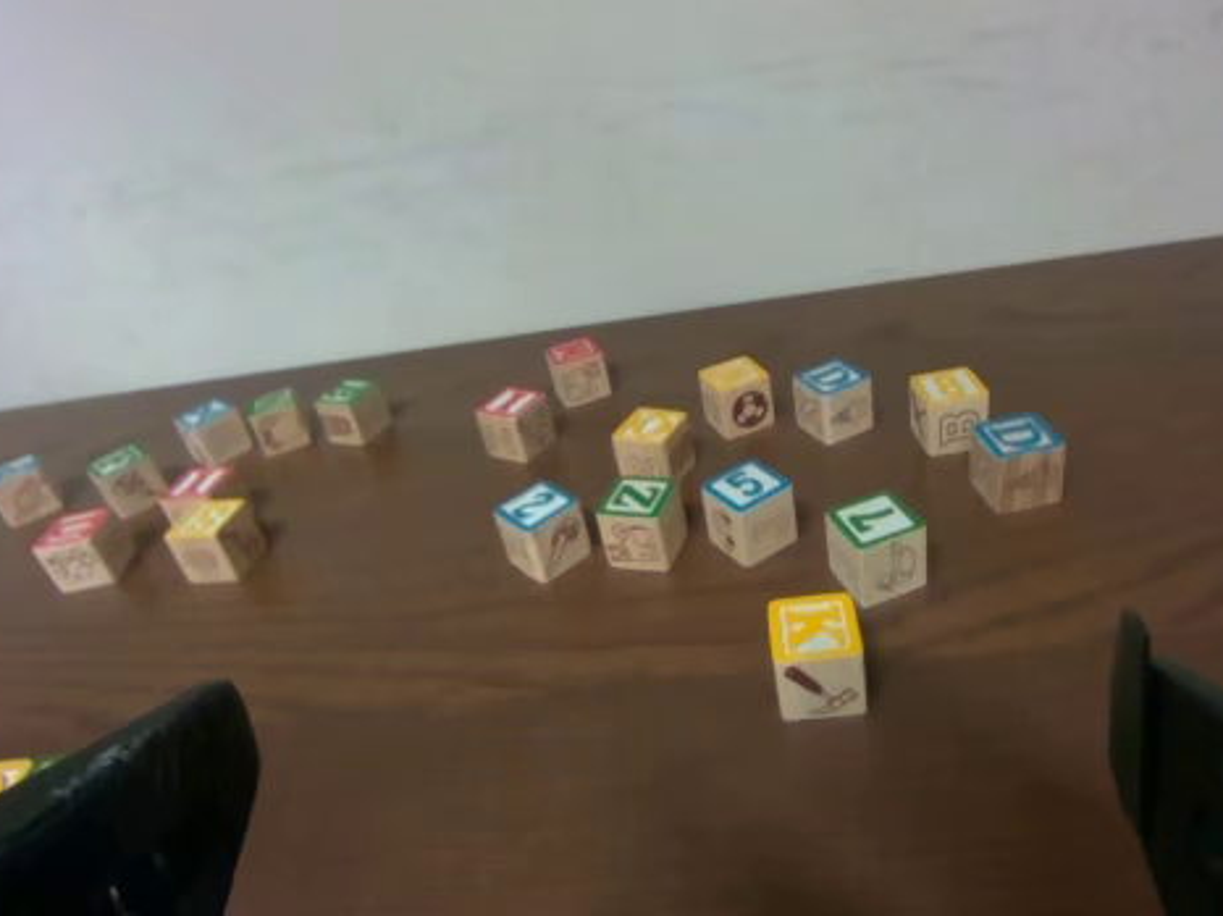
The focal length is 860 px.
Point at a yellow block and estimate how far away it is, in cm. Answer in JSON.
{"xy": [812, 623], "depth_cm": 29.7}
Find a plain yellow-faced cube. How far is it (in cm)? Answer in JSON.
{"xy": [736, 389], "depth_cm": 45.3}
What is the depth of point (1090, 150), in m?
0.565
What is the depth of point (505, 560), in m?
0.408
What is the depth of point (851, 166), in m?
0.574
